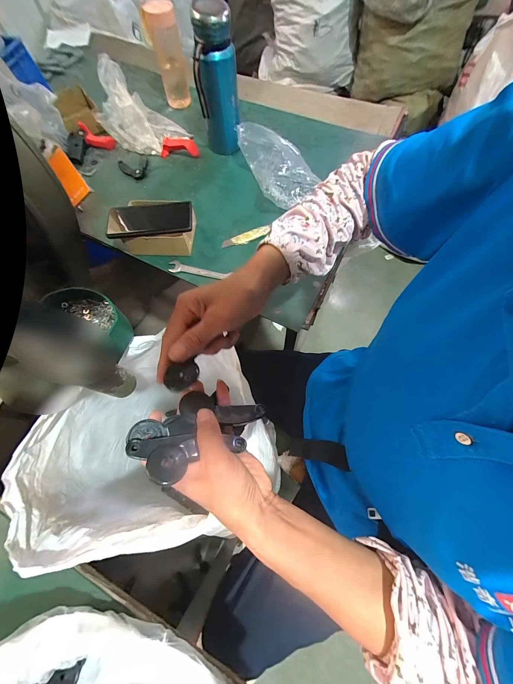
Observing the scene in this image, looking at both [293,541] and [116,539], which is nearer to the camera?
[293,541]

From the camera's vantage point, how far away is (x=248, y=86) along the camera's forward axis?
81.4 centimetres

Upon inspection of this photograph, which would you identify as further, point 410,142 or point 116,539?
point 116,539

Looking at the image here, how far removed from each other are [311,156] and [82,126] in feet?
1.911

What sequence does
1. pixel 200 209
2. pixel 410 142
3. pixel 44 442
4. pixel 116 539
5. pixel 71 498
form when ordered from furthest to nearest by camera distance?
pixel 200 209 > pixel 71 498 > pixel 44 442 > pixel 116 539 > pixel 410 142

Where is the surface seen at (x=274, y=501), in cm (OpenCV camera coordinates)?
(1.8, 15.3, 25.8)

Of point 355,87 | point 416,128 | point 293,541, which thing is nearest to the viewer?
point 293,541

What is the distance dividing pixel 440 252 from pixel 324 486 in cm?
35.8

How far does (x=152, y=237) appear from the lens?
495 millimetres

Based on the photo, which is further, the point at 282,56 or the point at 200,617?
the point at 282,56

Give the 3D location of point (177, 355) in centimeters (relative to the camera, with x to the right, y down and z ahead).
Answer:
(-7.4, 1.3, 25.3)

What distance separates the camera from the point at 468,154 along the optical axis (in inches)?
7.87

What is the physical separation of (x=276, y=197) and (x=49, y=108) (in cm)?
47.0

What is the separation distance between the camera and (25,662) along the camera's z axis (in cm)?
26.0

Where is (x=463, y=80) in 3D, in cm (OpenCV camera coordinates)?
(80.7, -102.1, 105.5)

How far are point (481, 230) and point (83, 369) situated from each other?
15.30 inches

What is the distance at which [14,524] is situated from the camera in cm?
32.4

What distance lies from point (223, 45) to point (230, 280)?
1.580 ft

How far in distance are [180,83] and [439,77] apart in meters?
1.316

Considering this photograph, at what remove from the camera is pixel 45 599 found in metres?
0.329

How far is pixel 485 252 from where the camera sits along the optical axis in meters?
0.190

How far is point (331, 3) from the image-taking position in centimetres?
123.2

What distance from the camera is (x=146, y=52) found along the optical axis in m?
0.658
